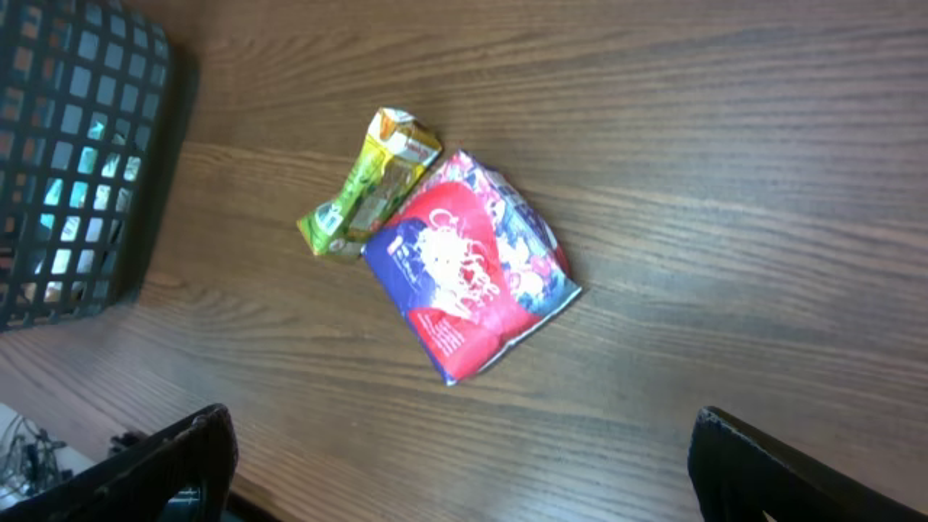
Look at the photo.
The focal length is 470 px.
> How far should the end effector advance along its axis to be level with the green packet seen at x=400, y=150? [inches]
11.9
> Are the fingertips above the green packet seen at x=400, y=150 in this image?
no
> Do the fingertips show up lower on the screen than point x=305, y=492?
no
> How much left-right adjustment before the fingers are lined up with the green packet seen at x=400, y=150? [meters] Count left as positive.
0.049
